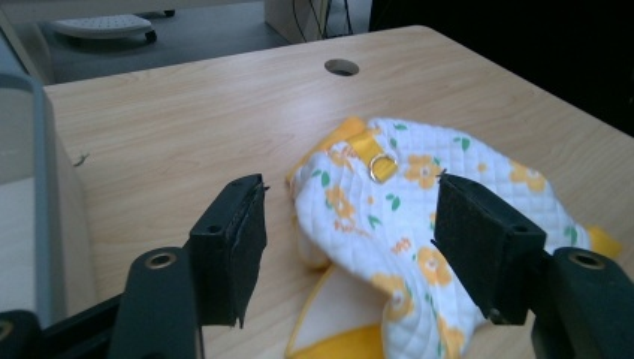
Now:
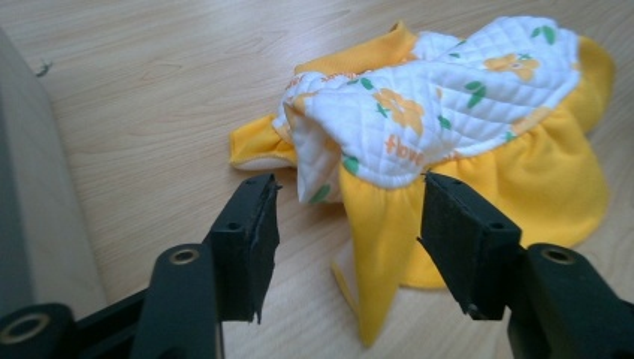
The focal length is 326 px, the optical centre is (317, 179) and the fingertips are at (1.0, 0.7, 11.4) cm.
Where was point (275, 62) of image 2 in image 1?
[281, 164]
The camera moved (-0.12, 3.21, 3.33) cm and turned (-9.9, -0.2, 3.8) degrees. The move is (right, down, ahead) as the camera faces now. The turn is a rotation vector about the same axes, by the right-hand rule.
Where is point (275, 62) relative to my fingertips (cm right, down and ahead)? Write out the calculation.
Match in image 1: (281, 164)
Lens distortion: small
Corrected for the turn = (281, 164) rotated by (9.9, 0.2, -3.8) degrees = (279, 109)
Disparity in y = 109 − 62 = 47 px
Pixels from centre = 109 − 179 = -70 px
Depth = (focal length × move down − pixels from centre × move ahead) ÷ disparity = (326 × 3.21 − (-70) × 3.33) ÷ 47 = (1046.46 − (-233.1)) ÷ 47 = 1279.56 ÷ 47 = 27.2 cm
Right of the camera = (x − centre x) × depth ÷ focal length = (275 − 317) × 27.2 ÷ 326 = -3.5 cm
Down from the camera = (y − centre y) × depth ÷ focal length = (62 − 179) × 27.2 ÷ 326 = -9.8 cm
Offset = (right, down, depth) − fingertips = (-3.5, -9.8, 27.2) − (1.0, 0.7, 11.4) = (-4.5, -10.5, 15.8) cm
Between the fingers? no
